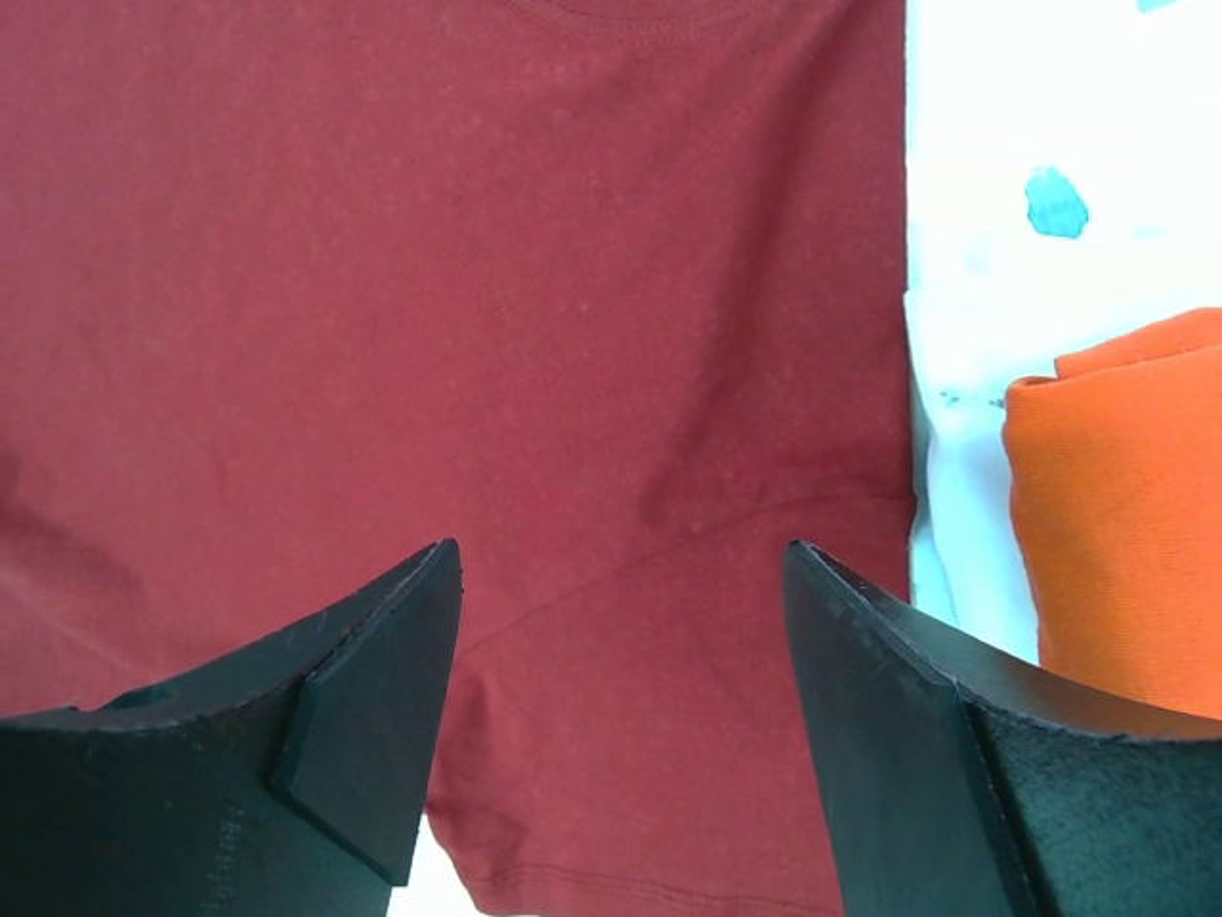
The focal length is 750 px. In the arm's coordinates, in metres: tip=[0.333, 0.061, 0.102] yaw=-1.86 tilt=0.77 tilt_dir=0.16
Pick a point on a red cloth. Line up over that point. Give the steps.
Red cloth: pixel (527, 277)
Where the gripper would land: (736, 474)
Gap right in the picture ≈ -0.069 m
Gap up in the picture ≈ 0.059 m
Picture right, in the arm's axes = (cos(yaw), sin(yaw)) = (cos(-1.86), sin(-1.86)) = (-0.285, -0.958)
Picture up, in the arm's axes = (-sin(yaw), cos(yaw)) = (0.958, -0.285)
Move = gap right × picture right + gap up × picture up = -0.069 × (-0.285, -0.958) + 0.059 × (0.958, -0.285) = (0.076, 0.049) m
New position = tip + move = (0.333, 0.061) + (0.076, 0.049) = (0.409, 0.110) m
Distance to move = √(0.076² + 0.049²) = 0.090 m
Lined up before the move (within 0.02 m)? 0.090 ≥ 0.02, so no
